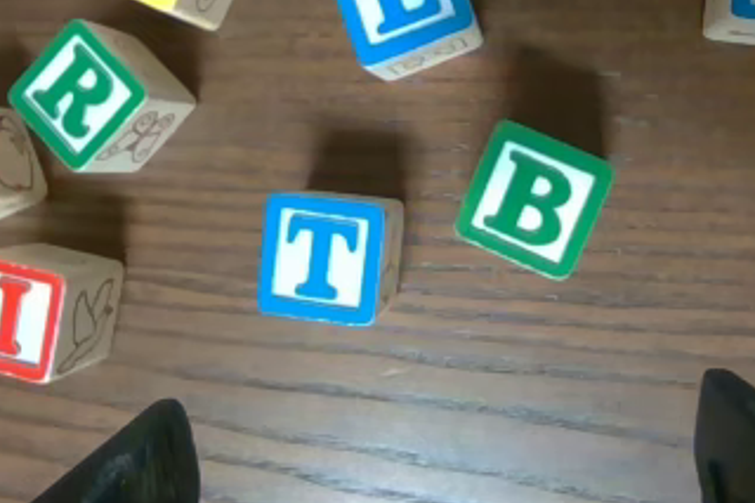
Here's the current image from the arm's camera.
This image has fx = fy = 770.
A person stands opposite the camera, facing it. Is 'reach left from the green cube seen at [539, 192]' the right advice for getting the green-topped cube seen at [97, 98]?
Options: yes | no
Answer: no
The arm sets a ruler down so it separates the green cube seen at [539, 192] from the green-topped cube seen at [97, 98]. Which side of the ruler is the green-topped cube seen at [97, 98] on in the image, right or left?
Options: left | right
Answer: left
Calling sorted(objects, key=lambda o: o.y) on pixel coordinates with y pointing down, which is first, the green-topped cube seen at [97, 98] or the green cube seen at [539, 192]?
Options: the green cube | the green-topped cube
Answer: the green-topped cube
For a loop over y counting down from height-1 in top-left-origin pixel coordinates, which is reached first, the green cube seen at [539, 192] or the green-topped cube seen at [97, 98]?
Options: the green cube | the green-topped cube
Answer: the green cube
